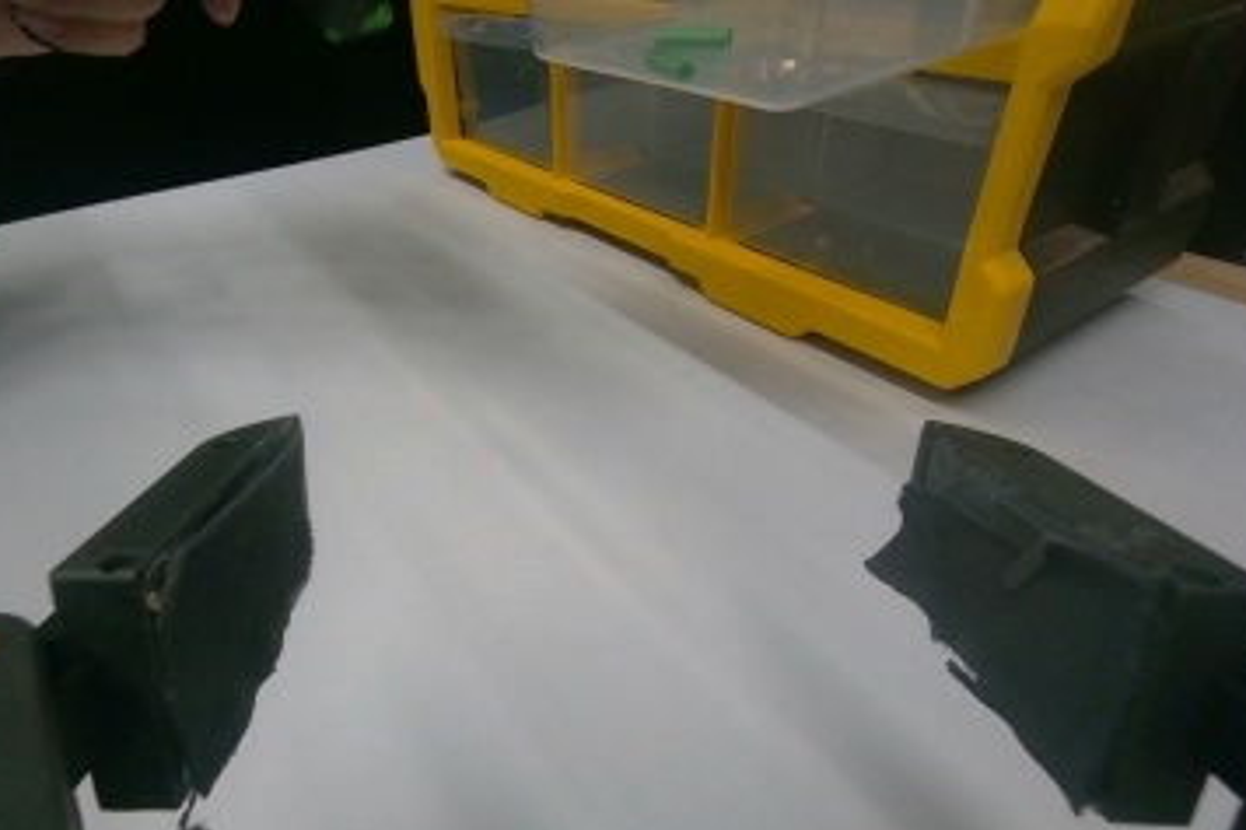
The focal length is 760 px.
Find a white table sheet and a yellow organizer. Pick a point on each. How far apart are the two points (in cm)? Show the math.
White table sheet: at (607, 656), depth ≈ 19.7 cm
Yellow organizer: at (918, 218), depth ≈ 26.6 cm
Difference in the image plane ≈ 17.6 cm
Depth difference = 26.6 - 19.7 = 6.9 cm
Distance = √(difference in the image plane² + depth difference²) = √(17.6² + 6.9²) = 18.9 cm
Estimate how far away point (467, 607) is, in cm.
21.4
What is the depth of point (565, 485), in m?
0.25
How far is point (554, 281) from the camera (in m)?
0.38
